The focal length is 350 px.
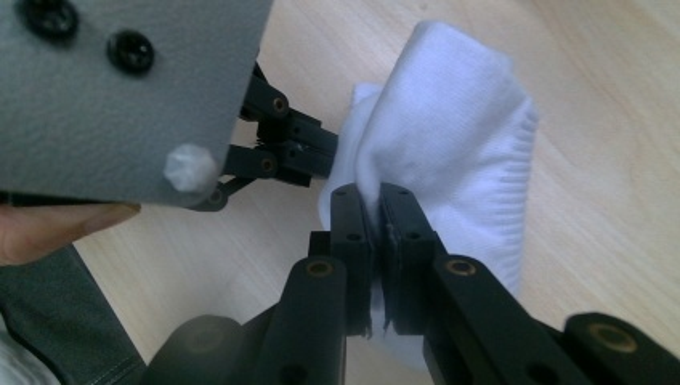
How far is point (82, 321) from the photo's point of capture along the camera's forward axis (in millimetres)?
282

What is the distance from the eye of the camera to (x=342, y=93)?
170 mm

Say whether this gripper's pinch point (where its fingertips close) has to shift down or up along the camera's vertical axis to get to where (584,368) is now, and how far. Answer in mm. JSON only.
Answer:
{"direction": "down", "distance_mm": 20}

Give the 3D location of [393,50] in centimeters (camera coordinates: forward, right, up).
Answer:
(16.5, 2.6, 6.7)

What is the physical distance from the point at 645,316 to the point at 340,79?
0.537 ft

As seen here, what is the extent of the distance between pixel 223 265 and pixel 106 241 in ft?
0.257

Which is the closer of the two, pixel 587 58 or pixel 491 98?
pixel 491 98

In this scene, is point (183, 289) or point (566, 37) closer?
point (566, 37)

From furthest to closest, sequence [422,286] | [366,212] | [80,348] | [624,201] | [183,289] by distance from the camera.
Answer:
[80,348]
[183,289]
[624,201]
[366,212]
[422,286]

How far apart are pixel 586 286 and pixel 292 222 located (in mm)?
132

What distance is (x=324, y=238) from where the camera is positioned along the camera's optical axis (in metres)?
0.085

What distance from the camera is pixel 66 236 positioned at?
0.288ft

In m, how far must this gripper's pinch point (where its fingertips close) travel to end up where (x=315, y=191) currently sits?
0.064

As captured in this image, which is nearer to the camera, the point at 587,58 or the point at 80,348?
the point at 587,58

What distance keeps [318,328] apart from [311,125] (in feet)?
0.291

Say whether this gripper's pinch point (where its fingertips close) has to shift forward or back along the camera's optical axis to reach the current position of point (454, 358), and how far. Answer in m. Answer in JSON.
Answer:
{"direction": "back", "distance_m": 0.049}

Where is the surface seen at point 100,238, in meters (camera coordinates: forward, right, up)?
(0.204, -0.141, -0.027)

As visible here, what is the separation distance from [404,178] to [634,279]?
111 millimetres

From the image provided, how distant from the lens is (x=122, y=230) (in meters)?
0.200

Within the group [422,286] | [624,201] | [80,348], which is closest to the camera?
[422,286]

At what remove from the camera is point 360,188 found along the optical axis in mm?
98

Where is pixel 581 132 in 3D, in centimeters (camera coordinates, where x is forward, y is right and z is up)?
(14.5, 10.1, 2.5)

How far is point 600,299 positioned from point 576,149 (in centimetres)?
6.2

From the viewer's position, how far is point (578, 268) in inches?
5.68

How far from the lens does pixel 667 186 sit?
137 mm

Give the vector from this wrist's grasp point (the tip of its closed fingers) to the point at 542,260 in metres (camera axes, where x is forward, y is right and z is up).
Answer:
(0.035, 0.078, -0.023)

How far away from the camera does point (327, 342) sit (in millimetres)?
52
